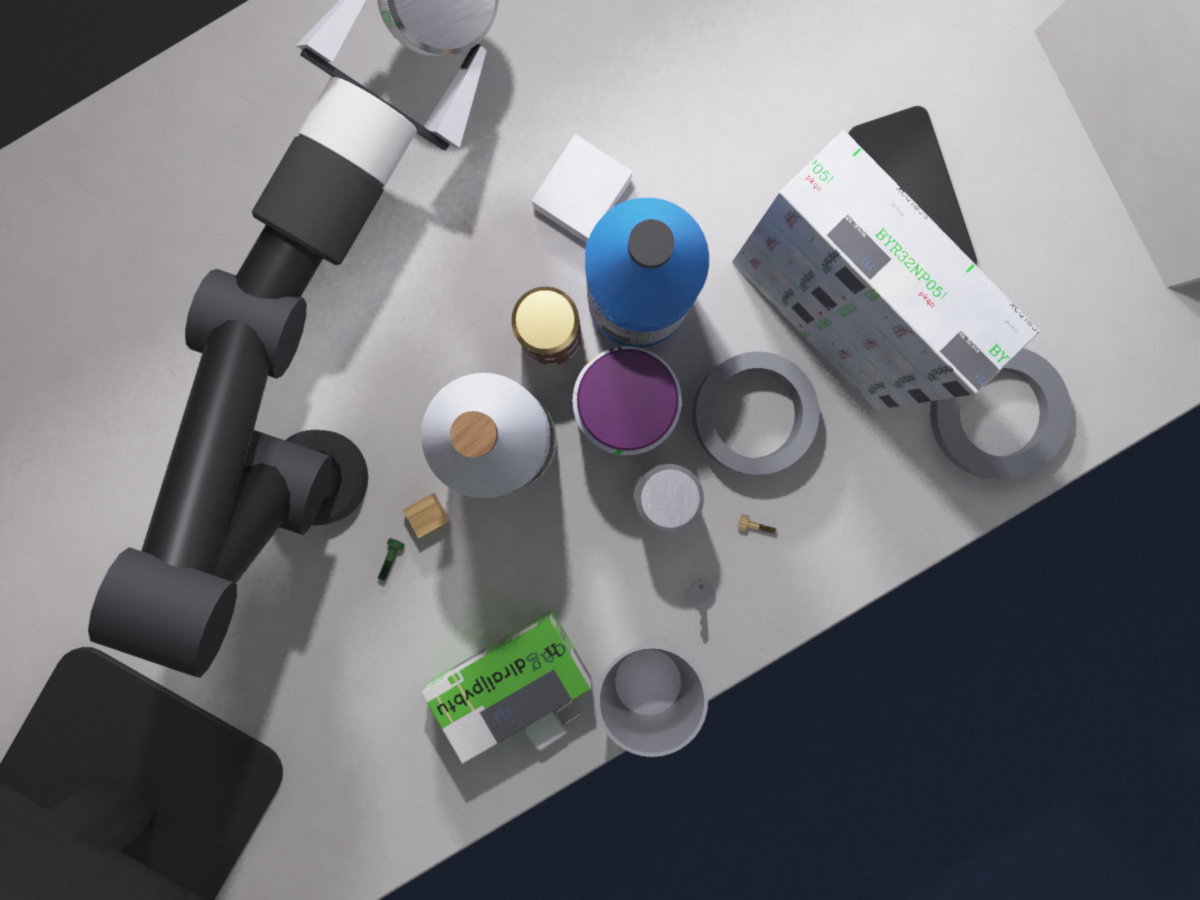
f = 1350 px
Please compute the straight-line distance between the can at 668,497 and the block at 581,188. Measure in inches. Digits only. 11
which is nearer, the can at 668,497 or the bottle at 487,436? bottle
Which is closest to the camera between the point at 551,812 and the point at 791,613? point at 791,613
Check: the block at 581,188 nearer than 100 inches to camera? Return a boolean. True
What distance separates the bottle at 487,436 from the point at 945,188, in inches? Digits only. 21
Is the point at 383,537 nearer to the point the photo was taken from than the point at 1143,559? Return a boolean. True
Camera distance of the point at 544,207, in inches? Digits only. 45
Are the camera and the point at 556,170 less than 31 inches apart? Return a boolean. False
